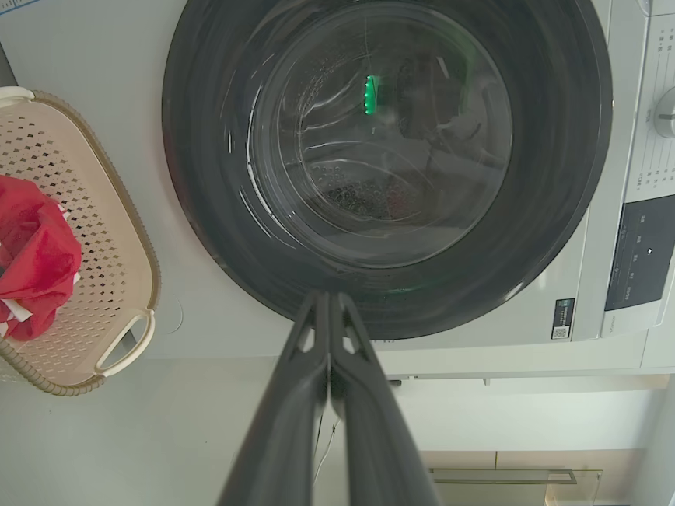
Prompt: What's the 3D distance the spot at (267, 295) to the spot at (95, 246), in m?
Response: 0.21 m

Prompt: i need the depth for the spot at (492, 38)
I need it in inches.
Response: 14 in

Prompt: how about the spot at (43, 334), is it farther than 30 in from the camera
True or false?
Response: false

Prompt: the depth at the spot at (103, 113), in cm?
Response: 42 cm

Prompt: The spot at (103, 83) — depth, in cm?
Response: 41 cm

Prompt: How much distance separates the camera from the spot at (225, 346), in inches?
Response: 22 in

